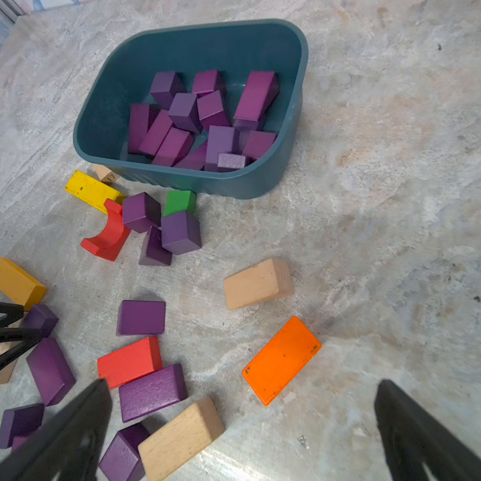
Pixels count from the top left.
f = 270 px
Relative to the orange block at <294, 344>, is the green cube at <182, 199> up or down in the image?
up
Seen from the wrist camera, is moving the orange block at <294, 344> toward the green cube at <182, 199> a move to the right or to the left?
left
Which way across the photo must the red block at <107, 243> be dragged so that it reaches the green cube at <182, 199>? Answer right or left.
right
